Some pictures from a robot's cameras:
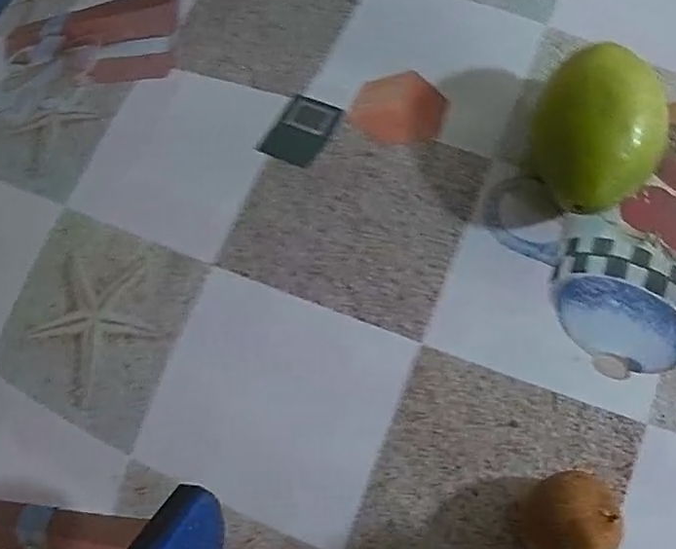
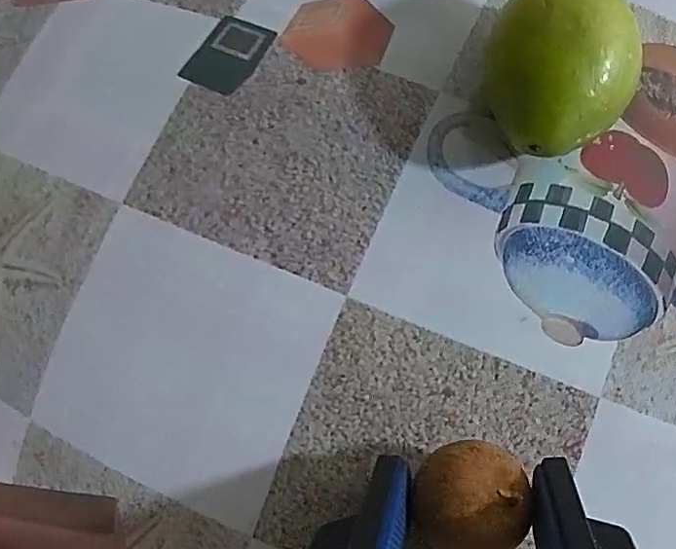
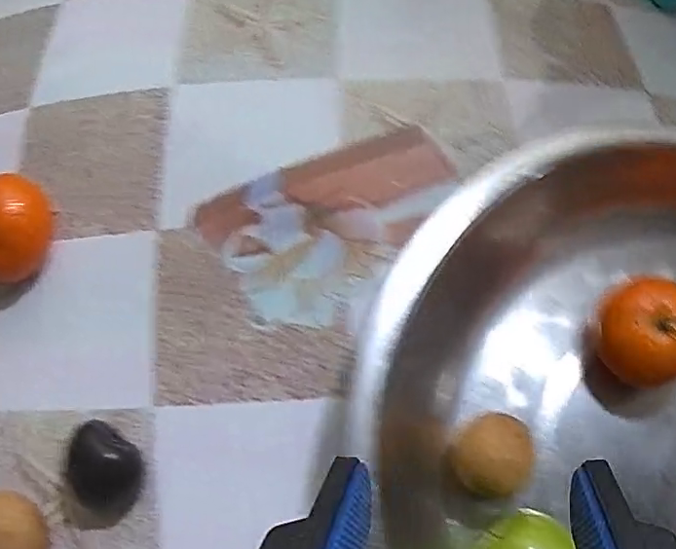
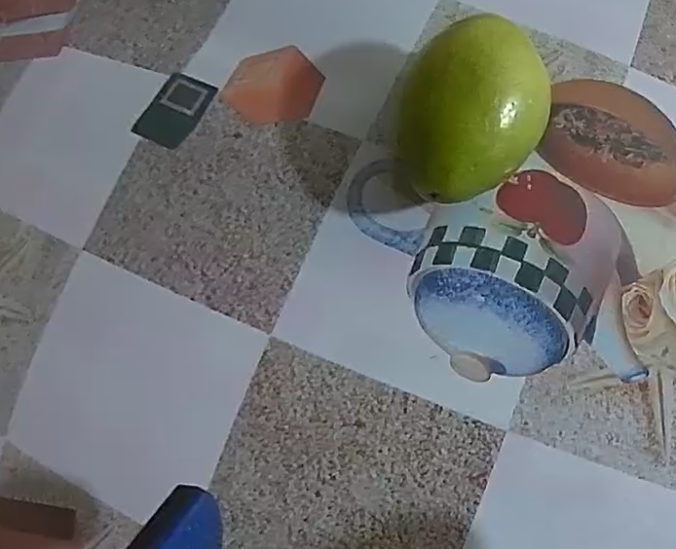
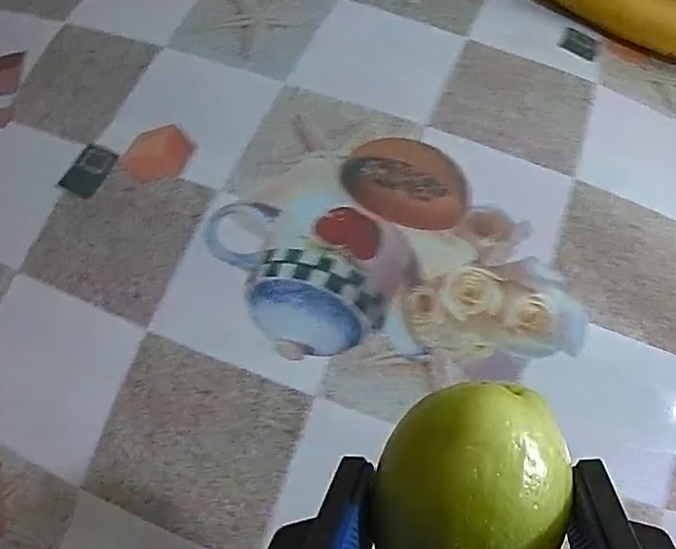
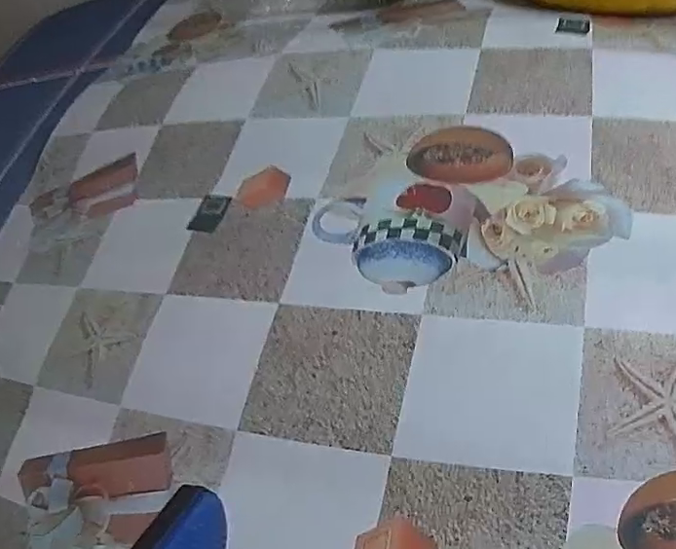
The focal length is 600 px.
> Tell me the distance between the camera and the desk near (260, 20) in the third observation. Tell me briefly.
Estimated at 24.1 centimetres.
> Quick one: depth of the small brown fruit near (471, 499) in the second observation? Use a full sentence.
The camera is 10.9 centimetres from the small brown fruit near (471, 499) in the second observation.
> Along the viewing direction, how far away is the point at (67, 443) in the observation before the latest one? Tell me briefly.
Approximately 19.2 centimetres.
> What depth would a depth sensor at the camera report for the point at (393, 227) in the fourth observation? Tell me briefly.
It's roughly 16.4 centimetres from the lens.
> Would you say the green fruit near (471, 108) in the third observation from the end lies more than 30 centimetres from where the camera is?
no
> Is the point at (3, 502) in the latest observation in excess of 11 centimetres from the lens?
yes
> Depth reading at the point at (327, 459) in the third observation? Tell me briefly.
Close to 18.0 centimetres.
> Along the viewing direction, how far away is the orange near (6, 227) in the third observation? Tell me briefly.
I'd estimate 17.7 centimetres.
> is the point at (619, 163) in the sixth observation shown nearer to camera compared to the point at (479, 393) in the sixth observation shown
no
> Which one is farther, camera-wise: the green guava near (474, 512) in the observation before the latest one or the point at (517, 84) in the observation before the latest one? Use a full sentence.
I think the point at (517, 84) in the observation before the latest one.
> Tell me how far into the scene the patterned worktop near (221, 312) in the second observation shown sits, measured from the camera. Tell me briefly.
Maybe 14.5 centimetres.
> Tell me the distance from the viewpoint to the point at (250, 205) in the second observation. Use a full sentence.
The point at (250, 205) in the second observation sits about 15.1 centimetres away.
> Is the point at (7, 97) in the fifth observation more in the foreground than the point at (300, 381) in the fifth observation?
no
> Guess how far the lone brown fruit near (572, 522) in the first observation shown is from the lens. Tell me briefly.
Depth: 11.9 centimetres.
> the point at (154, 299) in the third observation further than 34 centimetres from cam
no
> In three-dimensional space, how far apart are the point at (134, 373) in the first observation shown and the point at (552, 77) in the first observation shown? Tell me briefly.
That's roughly 14.7 centimetres.
